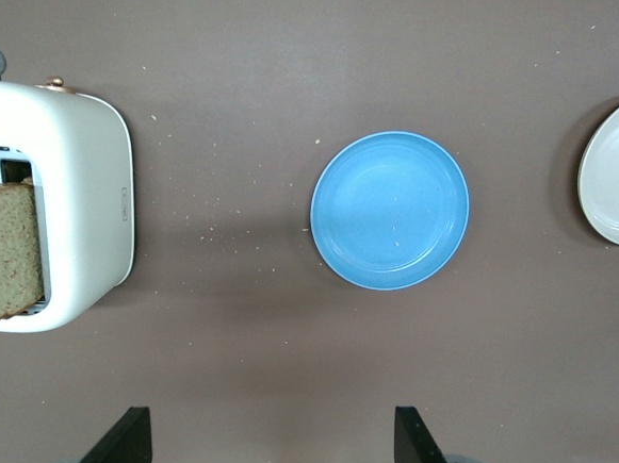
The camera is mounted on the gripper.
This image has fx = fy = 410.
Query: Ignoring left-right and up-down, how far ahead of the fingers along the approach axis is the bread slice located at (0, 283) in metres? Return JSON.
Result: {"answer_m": 0.173}
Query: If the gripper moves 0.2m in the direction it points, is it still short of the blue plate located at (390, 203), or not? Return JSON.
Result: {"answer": true}
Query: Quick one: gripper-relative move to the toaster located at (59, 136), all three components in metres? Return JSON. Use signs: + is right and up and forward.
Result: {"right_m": -0.193, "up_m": 0.148, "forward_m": 0.192}
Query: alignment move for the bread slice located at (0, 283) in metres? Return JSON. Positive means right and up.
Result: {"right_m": -0.235, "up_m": 0.027}
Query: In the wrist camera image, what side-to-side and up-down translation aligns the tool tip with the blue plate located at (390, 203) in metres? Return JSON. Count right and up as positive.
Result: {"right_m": 0.123, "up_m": 0.100}
